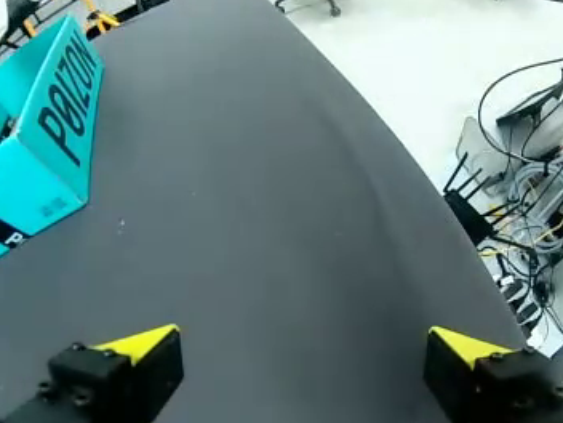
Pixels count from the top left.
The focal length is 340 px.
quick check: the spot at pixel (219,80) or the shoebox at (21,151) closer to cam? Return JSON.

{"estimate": "shoebox at (21,151)"}

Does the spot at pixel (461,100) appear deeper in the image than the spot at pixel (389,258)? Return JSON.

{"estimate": true}

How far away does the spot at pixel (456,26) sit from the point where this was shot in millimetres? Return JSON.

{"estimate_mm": 1726}

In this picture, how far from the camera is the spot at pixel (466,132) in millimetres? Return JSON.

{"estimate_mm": 956}

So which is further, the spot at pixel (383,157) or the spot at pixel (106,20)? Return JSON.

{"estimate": "spot at pixel (106,20)"}

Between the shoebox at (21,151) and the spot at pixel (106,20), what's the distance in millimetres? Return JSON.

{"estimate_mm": 2342}

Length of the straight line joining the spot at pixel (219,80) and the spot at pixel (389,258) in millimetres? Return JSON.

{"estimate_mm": 375}

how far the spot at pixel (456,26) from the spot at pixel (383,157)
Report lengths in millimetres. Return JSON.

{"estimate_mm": 2031}

